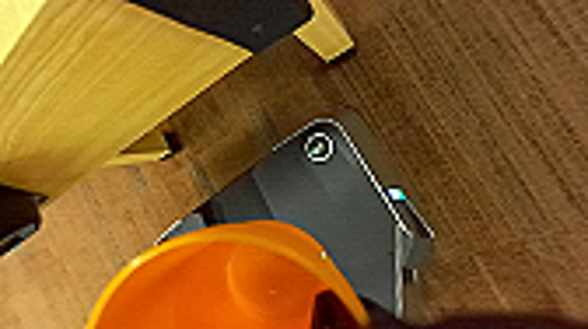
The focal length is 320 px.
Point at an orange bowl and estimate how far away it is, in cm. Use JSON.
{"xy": [229, 281], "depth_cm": 16.2}
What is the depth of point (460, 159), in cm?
76.4
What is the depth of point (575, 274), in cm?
69.6
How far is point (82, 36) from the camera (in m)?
0.155
